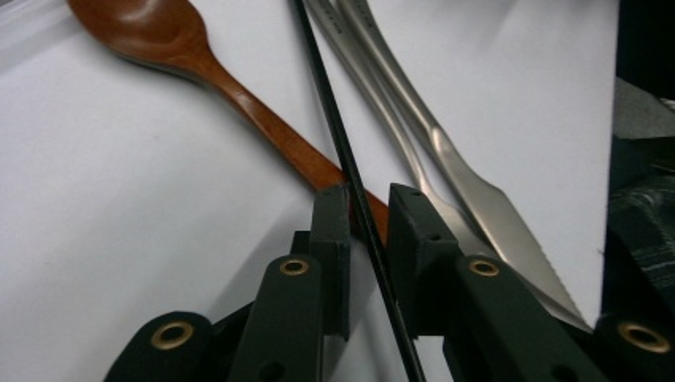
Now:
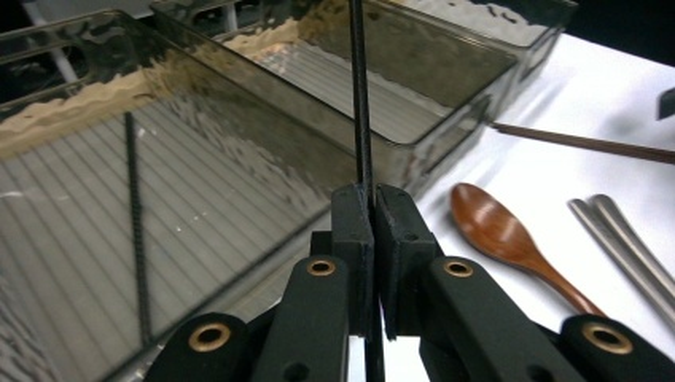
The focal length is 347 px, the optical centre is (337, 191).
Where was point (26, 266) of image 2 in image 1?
out of view
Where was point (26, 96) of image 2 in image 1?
out of view
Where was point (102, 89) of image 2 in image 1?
out of view
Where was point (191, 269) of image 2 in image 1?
out of view
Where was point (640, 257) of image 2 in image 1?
[375, 53]
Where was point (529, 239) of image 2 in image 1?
[197, 30]
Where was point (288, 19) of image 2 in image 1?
out of view
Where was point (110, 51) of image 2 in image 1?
out of view
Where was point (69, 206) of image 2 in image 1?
out of view
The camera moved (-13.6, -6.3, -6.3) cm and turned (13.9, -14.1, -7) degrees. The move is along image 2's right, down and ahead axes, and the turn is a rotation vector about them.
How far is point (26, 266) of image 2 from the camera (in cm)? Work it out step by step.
Same point in image 1: out of view, so can't triangulate
Depth ≈ 19.8 cm
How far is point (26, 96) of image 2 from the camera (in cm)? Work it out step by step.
Same point in image 1: out of view, so can't triangulate
Depth ≈ 25.7 cm
